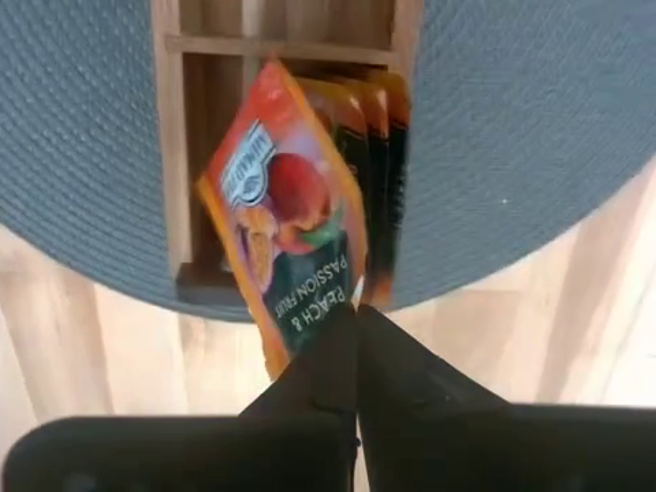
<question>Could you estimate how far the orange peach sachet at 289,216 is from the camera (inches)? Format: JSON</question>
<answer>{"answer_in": 4.8}</answer>
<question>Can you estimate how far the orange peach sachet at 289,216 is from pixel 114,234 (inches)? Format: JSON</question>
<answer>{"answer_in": 4.9}</answer>
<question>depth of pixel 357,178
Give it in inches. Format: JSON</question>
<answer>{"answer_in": 4.7}</answer>
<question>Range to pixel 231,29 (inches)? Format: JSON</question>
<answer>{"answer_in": 6.5}</answer>
